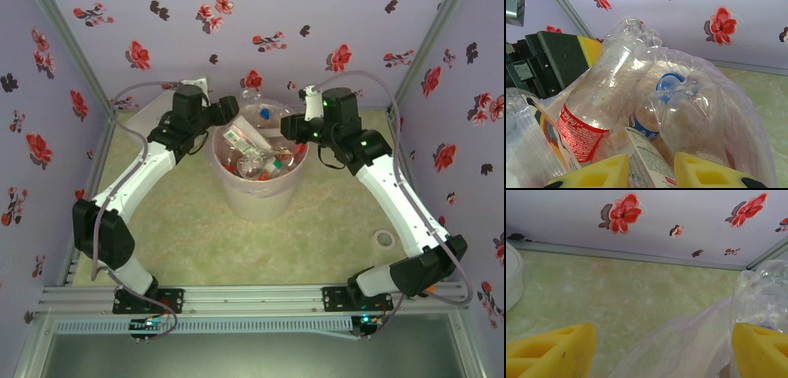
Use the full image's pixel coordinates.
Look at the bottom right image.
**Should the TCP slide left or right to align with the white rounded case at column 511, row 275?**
Left

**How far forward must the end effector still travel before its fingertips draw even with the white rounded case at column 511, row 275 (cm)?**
15.6 centimeters

